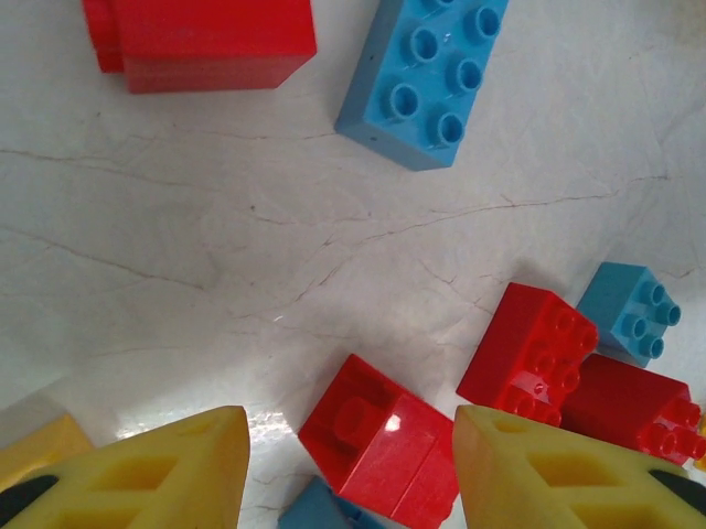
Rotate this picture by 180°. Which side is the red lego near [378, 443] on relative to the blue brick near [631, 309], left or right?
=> right
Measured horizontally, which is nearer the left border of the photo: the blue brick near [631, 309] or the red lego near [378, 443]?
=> the red lego
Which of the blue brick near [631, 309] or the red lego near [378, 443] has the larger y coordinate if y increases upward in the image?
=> the blue brick
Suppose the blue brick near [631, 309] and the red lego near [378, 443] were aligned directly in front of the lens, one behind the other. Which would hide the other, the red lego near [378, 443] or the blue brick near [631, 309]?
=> the red lego
